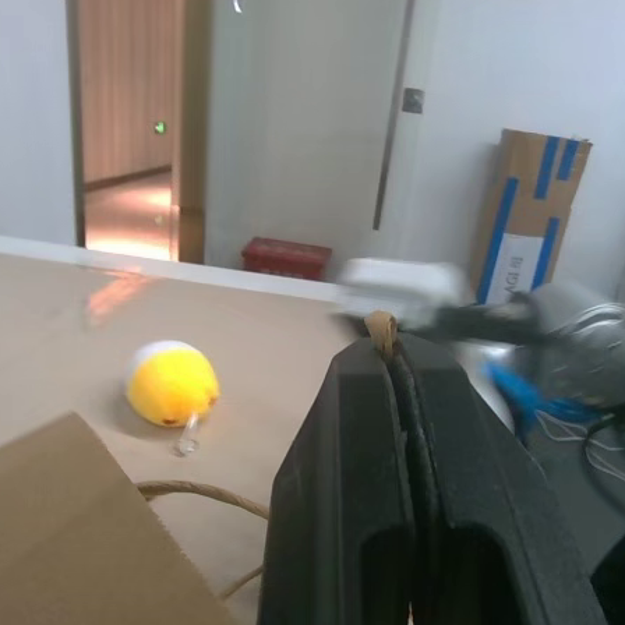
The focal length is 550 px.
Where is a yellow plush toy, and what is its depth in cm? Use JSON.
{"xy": [172, 385], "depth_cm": 40.9}
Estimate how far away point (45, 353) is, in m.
0.514
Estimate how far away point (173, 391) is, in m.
0.408
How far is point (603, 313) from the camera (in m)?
0.277
